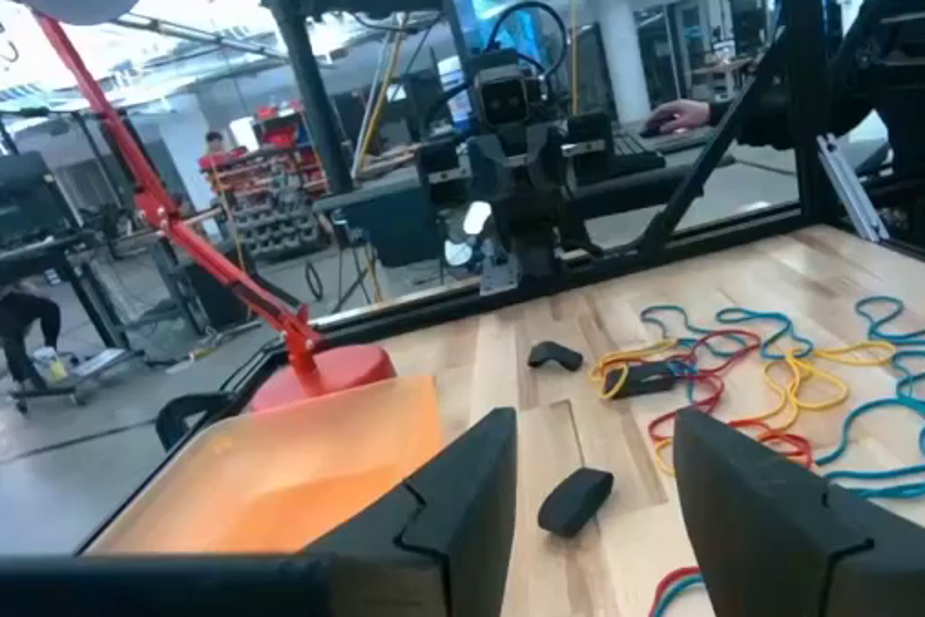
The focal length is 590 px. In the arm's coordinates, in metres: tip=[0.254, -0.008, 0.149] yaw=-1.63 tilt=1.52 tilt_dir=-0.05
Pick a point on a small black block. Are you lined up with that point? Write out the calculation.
Small black block: at (571, 504)
Spot straight below the gripper: below the picture
Error right in the picture ≈ -0.029 m
Error up in the picture ≈ 0.149 m
Picture right, in the arm's axes = (cos(yaw), sin(yaw)) = (cos(-1.63), sin(-1.63)) = (-0.059, -0.998)
Picture up, in the arm's axes = (-sin(yaw), cos(yaw)) = (0.998, -0.059)
Move = error right * picture right + error up * picture up = -0.029 * (-0.059, -0.998) + 0.149 * (0.998, -0.059) = (0.150, 0.020) m
Target = tip + move = (0.254, -0.008) + (0.150, 0.020) = (0.404, 0.012) m
Length of the move = sqrt(0.150^2 + 0.020^2) = 0.151 m
Lined up (within 0.02 m)? 0.151 >= 0.02, so no
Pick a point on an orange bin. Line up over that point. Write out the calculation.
Orange bin: at (285, 468)
Spot straight below the gripper: below the picture
Error right in the picture ≈ -0.220 m
Error up in the picture ≈ 0.234 m
Picture right, in the arm's axes = (cos(yaw), sin(yaw)) = (cos(-1.63), sin(-1.63)) = (-0.059, -0.998)
Picture up, in the arm's axes = (-sin(yaw), cos(yaw)) = (0.998, -0.059)
Move = error right * picture right + error up * picture up = -0.220 * (-0.059, -0.998) + 0.234 * (0.998, -0.059) = (0.247, 0.206) m
Target = tip + move = (0.254, -0.008) + (0.247, 0.206) = (0.501, 0.198) m
Length of the move = sqrt(0.247^2 + 0.206^2) = 0.322 m
Lined up before moving (within 0.02 m)? 0.322 >= 0.02, so no
